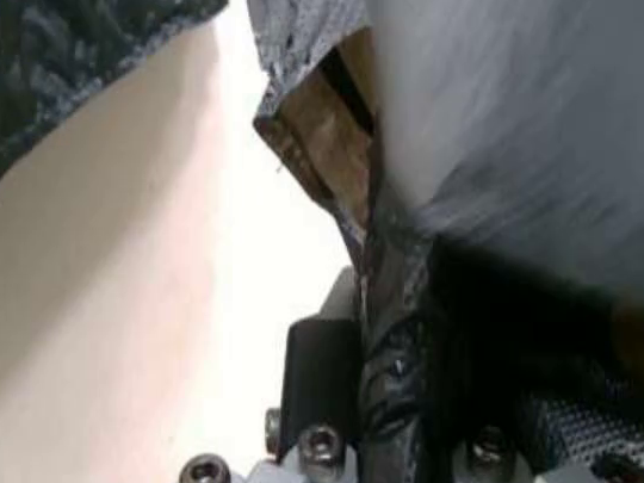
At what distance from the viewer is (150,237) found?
1.219 ft

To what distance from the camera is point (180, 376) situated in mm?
398

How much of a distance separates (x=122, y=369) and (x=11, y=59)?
0.591 ft

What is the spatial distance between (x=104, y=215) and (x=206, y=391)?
0.12m

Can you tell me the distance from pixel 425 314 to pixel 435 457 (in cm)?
1.9

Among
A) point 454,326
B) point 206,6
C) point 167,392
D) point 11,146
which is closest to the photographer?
point 454,326

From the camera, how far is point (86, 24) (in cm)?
25.3

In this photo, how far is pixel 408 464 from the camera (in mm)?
96

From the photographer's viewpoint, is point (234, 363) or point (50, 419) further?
point (234, 363)

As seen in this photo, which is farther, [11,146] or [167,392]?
[167,392]

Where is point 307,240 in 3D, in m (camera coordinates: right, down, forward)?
(-0.013, 0.000, 0.470)

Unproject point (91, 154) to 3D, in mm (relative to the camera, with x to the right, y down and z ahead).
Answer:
(-134, -37, 338)

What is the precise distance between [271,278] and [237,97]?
106mm

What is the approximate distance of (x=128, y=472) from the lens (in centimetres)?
37.7

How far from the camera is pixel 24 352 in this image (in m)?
0.32

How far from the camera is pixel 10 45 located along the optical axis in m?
0.23

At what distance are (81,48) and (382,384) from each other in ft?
0.67

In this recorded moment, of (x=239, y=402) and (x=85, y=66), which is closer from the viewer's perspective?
(x=85, y=66)

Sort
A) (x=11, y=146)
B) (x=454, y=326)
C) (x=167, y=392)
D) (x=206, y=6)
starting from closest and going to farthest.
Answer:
(x=454, y=326)
(x=11, y=146)
(x=206, y=6)
(x=167, y=392)

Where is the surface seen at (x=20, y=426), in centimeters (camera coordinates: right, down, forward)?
(-17.3, 7.9, 32.3)

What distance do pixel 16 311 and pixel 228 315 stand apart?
147mm

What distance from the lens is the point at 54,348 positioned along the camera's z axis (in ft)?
1.09

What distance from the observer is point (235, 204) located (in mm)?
414
